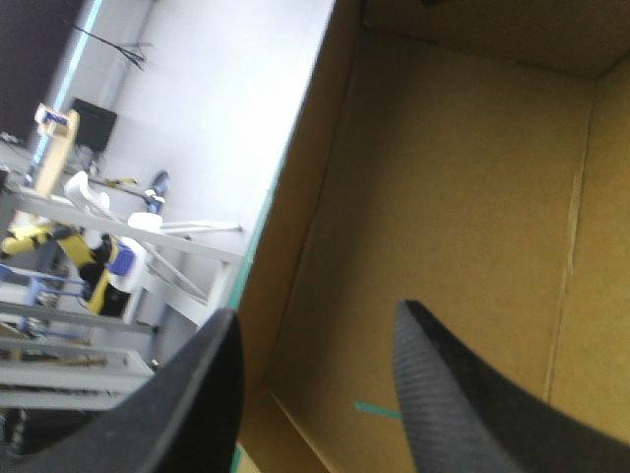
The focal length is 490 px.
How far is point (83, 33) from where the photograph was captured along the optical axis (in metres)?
5.083

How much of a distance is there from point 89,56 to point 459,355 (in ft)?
19.209

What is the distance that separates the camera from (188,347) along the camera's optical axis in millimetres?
95

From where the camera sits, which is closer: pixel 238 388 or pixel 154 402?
pixel 154 402

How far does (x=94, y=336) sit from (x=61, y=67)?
2821mm

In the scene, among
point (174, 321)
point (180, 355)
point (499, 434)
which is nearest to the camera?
point (499, 434)

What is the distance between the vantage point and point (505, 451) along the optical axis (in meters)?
0.061

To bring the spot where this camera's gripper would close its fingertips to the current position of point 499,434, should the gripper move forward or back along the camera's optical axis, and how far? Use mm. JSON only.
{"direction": "back", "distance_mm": 55}

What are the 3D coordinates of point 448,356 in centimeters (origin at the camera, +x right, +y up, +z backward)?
(2.5, -2.6, -8.9)

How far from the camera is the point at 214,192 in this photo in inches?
135.15

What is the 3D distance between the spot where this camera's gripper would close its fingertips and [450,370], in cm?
4.2

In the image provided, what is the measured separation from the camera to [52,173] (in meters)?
4.316

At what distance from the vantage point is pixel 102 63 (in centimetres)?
527.2

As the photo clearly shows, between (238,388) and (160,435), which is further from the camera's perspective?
(238,388)

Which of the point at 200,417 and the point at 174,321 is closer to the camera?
the point at 200,417

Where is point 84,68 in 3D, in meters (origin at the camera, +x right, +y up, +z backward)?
(-2.382, 1.512, -5.162)

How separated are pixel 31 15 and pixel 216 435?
5.748 metres

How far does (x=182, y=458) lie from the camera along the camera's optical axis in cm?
7.0

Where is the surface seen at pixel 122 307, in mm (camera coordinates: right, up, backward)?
(-1454, -737, -3780)

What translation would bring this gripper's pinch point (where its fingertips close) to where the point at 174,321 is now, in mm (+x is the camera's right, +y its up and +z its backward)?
(-975, -749, -3369)

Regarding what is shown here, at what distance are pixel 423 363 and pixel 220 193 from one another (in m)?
3.344

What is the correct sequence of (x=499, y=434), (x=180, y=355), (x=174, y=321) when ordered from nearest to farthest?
(x=499, y=434)
(x=180, y=355)
(x=174, y=321)

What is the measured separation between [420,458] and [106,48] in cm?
592.5

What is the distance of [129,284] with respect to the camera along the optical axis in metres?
3.310

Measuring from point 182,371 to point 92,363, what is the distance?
3.861m

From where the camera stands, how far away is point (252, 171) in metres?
3.154

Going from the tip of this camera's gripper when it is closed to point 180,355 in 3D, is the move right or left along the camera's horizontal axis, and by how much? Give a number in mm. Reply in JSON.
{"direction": "left", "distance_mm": 26}
